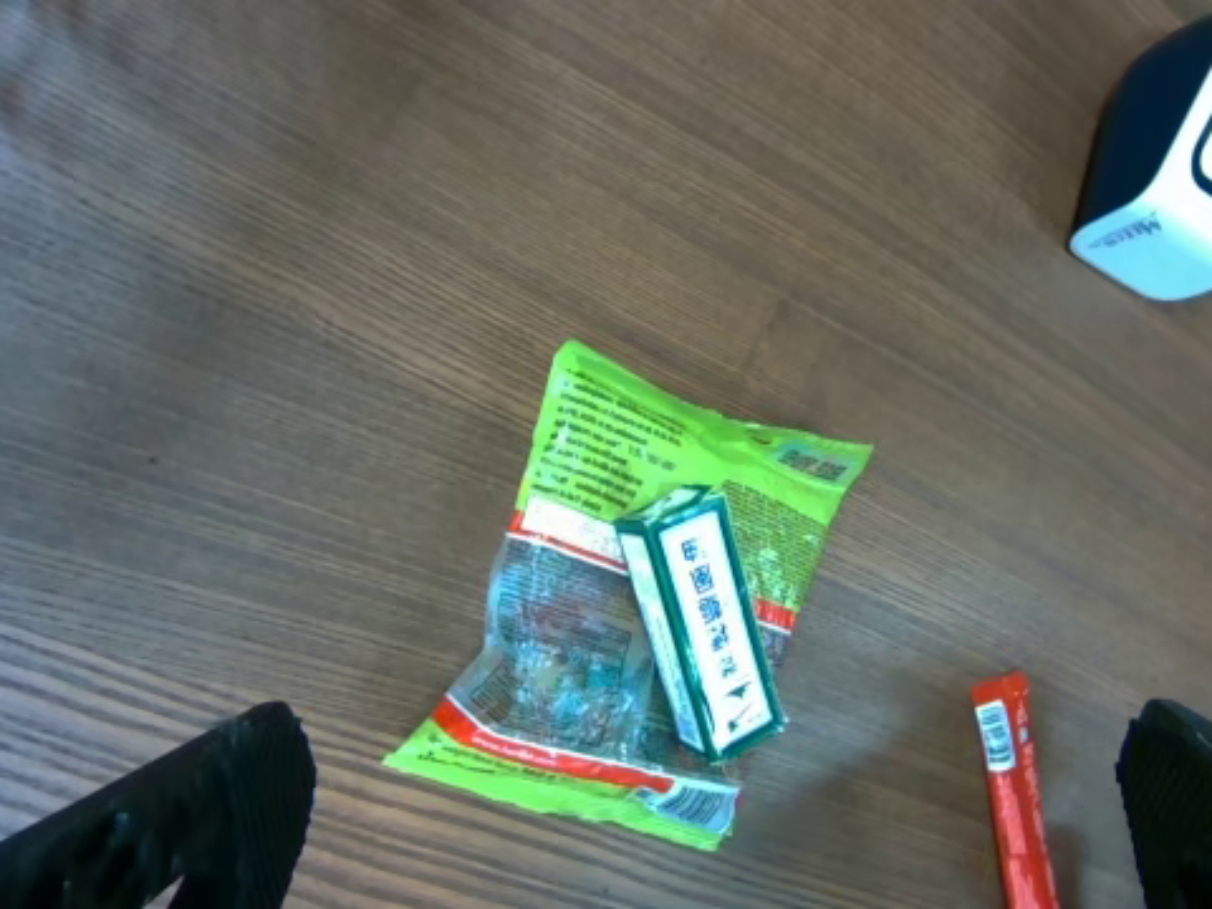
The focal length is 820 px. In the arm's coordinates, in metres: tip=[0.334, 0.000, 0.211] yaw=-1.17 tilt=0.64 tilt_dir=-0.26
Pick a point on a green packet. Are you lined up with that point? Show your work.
Green packet: at (549, 733)
Spot straight below the gripper: (461, 564)
Offset right in the image ≈ 0.026 m
Offset up in the image ≈ -0.056 m
Image right, in the arm's axes = (cos(yaw), sin(yaw)) = (cos(-1.17), sin(-1.17)) = (0.390, -0.921)
Image up, in the arm's axes = (-sin(yaw), cos(yaw)) = (0.921, 0.390)
Move = offset right × image right + offset up × image up = 0.026 × (0.390, -0.921) + (-0.056) × (0.921, 0.390) = (-0.041, -0.046) m
Goal = tip + move = (0.334, 0.000) + (-0.041, -0.046) = (0.293, -0.046) m
Length of the move = √((-0.041)² + (-0.046)²) = 0.062 m
Lined up (within 0.02 m)? 0.062 ≥ 0.02, so no
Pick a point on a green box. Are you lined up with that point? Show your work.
Green box: at (677, 539)
Spot straight below the gripper: (461, 564)
Offset right in the image ≈ 0.066 m
Offset up in the image ≈ 0.011 m
Image right, in the arm's axes = (cos(yaw), sin(yaw)) = (cos(-1.17), sin(-1.17)) = (0.390, -0.921)
Image up, in the arm's axes = (-sin(yaw), cos(yaw)) = (0.921, 0.390)
Move = offset right × image right + offset up × image up = 0.066 × (0.390, -0.921) + 0.011 × (0.921, 0.390) = (0.036, -0.056) m
Goal = tip + move = (0.334, 0.000) + (0.036, -0.056) = (0.370, -0.056) m
Length of the move = √(0.036² + (-0.056)²) = 0.067 m
Lined up (within 0.02 m)? 0.067 ≥ 0.02, so no
